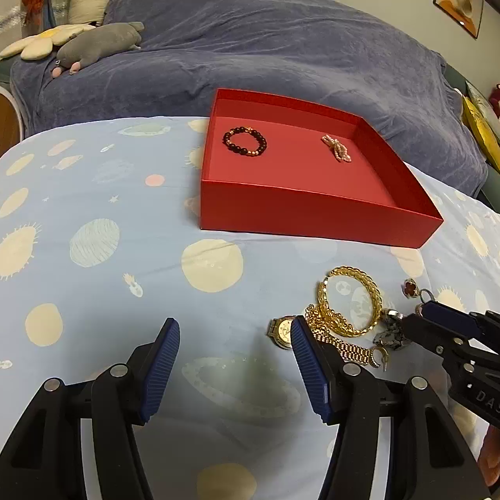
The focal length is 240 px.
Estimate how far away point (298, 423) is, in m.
0.121
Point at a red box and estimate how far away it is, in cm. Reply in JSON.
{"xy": [294, 189], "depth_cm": 16.0}
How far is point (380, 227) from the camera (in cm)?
18.9
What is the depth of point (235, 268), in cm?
17.7
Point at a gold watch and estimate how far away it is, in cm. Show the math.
Location: (279, 331)
Edge pixels: (278, 346), (281, 317)
Apparent size = √((281 - 278)² + (346 - 317)²) = 29 px
Real size ≈ 1.9 cm
Distance = focal length × real size / apparent size = 240 × 1.9 / 29 = 15.7 cm
